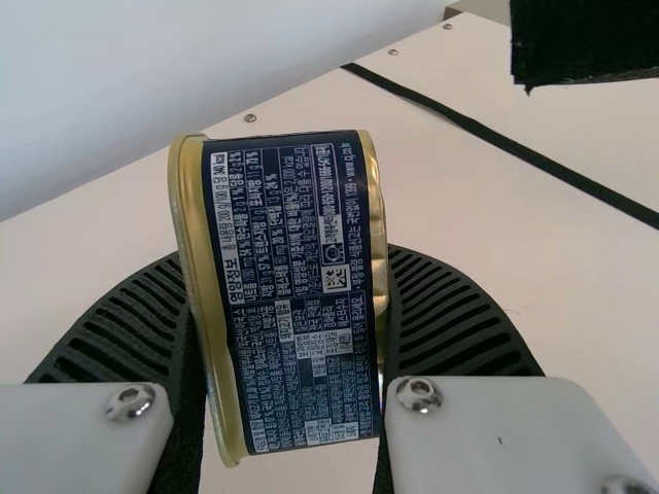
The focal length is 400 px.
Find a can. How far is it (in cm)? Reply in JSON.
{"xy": [278, 215], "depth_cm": 9.2}
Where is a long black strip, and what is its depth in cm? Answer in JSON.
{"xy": [625, 205], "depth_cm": 38.4}
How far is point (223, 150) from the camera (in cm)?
9.0
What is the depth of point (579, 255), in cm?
34.5
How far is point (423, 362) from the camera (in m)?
0.081
